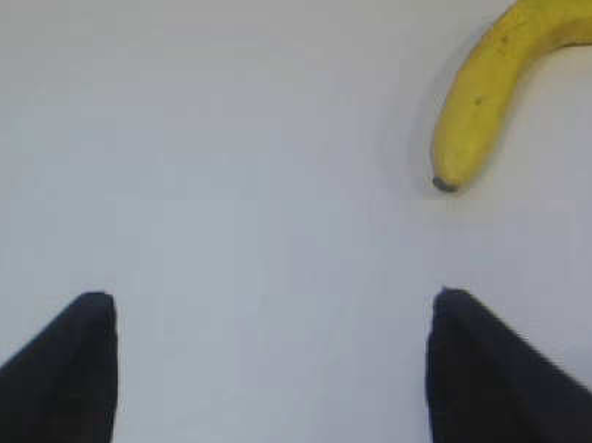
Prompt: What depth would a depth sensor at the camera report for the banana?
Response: About 42.2 centimeters.

